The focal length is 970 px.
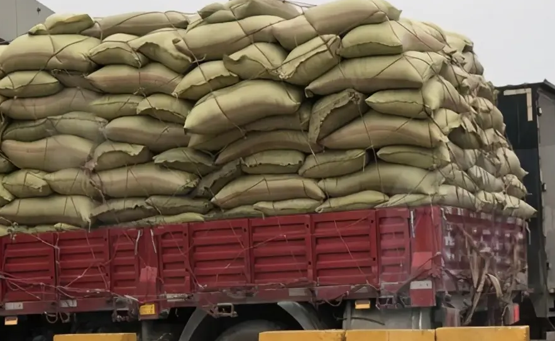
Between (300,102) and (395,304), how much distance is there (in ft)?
5.98

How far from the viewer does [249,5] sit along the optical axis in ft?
27.6

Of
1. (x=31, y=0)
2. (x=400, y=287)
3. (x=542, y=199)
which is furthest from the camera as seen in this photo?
(x=31, y=0)

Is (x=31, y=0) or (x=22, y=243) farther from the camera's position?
(x=31, y=0)

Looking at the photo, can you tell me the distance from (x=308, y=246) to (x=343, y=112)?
3.70 ft

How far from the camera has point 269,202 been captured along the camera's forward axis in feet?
26.9

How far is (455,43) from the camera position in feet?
30.8

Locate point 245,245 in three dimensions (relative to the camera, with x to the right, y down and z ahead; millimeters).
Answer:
(-271, 629, 8214)

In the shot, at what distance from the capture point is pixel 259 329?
27.2ft

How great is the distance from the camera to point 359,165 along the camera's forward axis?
25.9 feet

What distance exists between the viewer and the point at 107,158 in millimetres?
8726

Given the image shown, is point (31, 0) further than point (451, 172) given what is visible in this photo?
Yes

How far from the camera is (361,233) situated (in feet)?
25.7

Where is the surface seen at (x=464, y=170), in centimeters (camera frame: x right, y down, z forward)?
(163, 0, 842)

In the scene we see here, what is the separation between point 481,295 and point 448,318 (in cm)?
92

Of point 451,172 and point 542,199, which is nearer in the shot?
point 451,172

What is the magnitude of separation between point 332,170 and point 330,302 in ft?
3.55

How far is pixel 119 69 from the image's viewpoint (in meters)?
8.78

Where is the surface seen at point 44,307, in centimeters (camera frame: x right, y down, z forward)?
(-215, 126, 900)

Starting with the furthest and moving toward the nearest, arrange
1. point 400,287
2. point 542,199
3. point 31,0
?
point 31,0 > point 542,199 > point 400,287

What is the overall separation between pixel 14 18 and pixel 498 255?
14344mm

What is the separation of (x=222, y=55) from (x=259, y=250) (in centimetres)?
172

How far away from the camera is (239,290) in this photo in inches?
325
